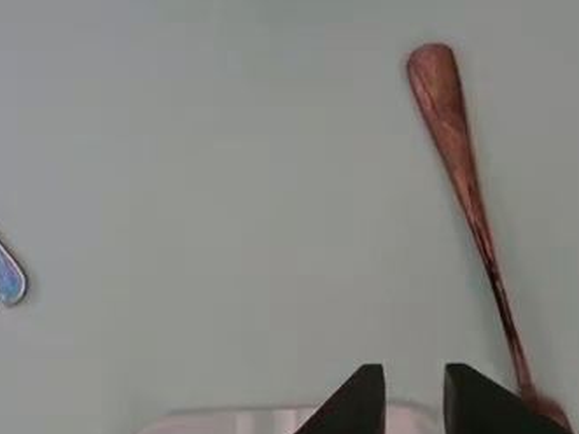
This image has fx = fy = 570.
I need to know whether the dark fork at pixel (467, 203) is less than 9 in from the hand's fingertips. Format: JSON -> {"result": true}
